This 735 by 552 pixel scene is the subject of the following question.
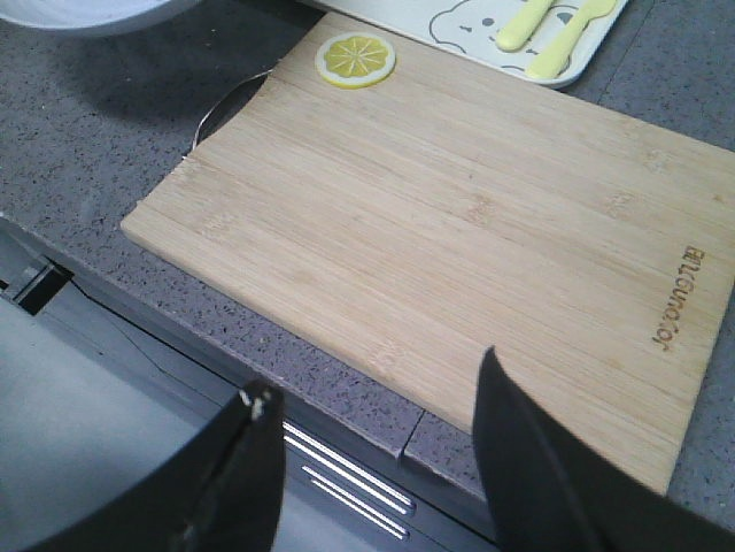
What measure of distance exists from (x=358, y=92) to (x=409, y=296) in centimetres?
16.6

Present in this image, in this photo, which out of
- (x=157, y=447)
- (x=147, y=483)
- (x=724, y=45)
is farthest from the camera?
(x=157, y=447)

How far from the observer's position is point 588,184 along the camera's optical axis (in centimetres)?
35.1

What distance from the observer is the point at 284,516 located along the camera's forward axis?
41.52 inches

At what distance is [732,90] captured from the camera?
41.3 cm

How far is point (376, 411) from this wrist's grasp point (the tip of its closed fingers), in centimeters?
19.0

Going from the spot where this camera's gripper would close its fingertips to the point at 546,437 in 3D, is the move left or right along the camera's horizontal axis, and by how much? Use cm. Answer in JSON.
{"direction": "right", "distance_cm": 2.4}

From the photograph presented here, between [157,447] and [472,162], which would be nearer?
[472,162]

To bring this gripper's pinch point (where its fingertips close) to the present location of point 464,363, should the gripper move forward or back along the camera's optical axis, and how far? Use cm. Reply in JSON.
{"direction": "forward", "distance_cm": 17.8}

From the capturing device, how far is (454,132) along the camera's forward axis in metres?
0.378

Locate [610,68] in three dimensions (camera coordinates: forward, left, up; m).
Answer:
(0.428, -0.185, 0.146)

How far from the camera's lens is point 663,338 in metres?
0.296

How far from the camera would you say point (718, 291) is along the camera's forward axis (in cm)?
30.9

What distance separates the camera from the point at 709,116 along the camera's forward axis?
1.312ft

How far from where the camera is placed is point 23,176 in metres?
0.394

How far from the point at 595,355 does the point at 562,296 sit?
1.43 inches

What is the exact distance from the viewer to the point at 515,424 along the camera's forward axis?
0.295 ft

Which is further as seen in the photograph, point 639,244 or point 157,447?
point 157,447

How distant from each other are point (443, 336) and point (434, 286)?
30 millimetres

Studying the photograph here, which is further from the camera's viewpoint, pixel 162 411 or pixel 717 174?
pixel 162 411

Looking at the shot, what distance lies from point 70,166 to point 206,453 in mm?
373

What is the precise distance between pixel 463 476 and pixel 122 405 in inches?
42.53

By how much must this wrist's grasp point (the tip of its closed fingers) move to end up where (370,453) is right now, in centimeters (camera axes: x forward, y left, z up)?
(20.0, -0.1, -7.5)

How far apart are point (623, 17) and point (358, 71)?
0.741 ft

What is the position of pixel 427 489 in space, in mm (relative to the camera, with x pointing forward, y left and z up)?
(320, -36, -127)

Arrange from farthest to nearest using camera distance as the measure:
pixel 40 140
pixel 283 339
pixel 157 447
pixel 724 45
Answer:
pixel 157 447 → pixel 724 45 → pixel 40 140 → pixel 283 339

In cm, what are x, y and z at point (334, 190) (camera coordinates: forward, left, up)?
(35.8, 1.8, 4.6)
